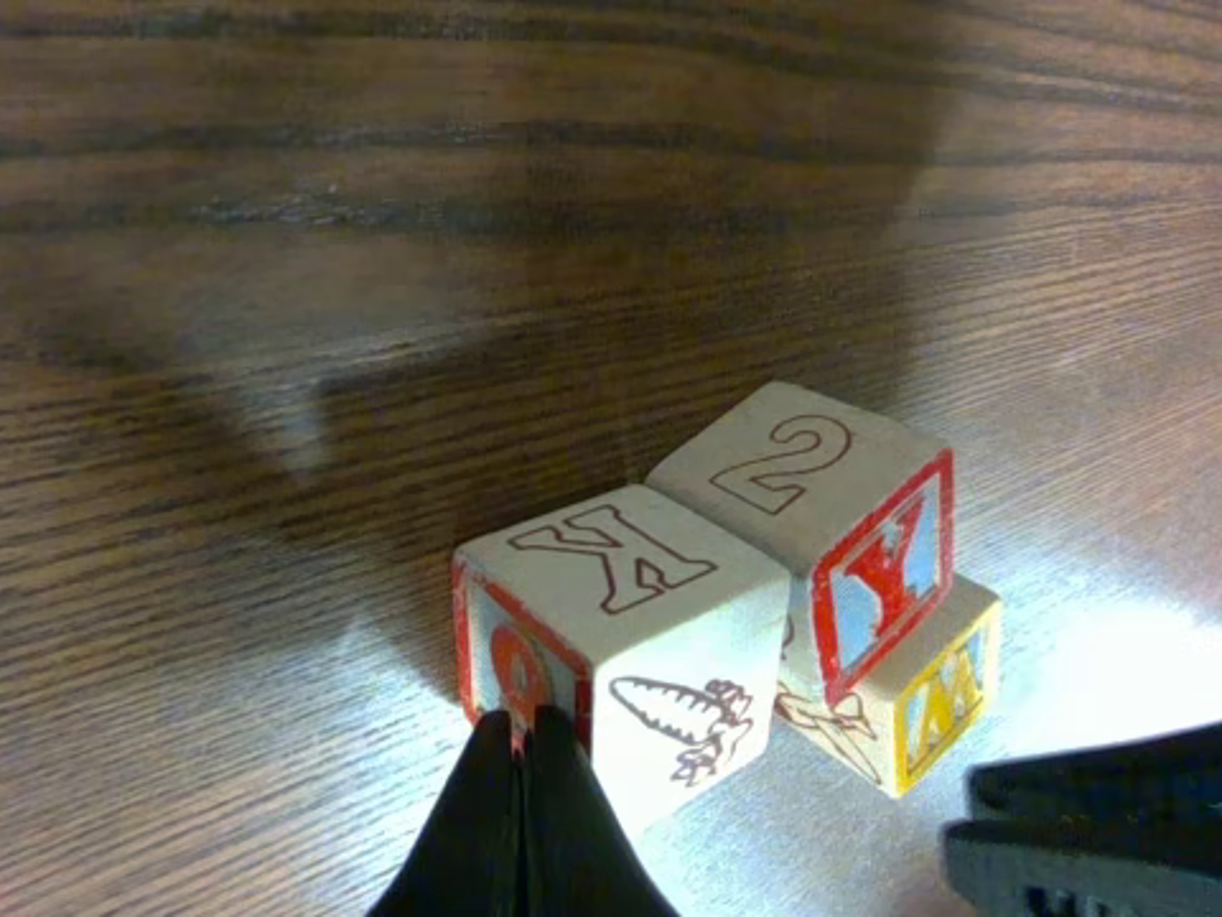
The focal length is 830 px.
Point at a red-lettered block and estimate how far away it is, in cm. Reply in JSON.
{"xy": [808, 472], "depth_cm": 11.3}
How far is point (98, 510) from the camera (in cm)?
8.0
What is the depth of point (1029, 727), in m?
0.27
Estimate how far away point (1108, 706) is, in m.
0.31
